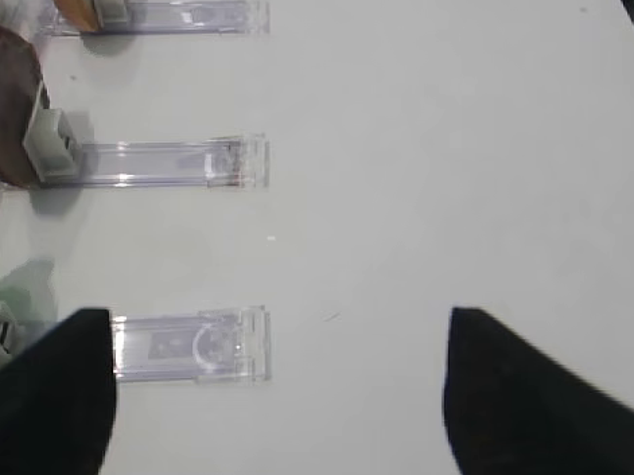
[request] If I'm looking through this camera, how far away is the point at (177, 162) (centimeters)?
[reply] Looks like 41.3 centimeters.
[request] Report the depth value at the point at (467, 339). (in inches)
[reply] Looks like 4.3 inches.
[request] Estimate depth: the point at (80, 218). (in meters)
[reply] Estimated at 0.387 meters.
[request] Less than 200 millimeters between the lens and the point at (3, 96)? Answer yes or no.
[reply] No
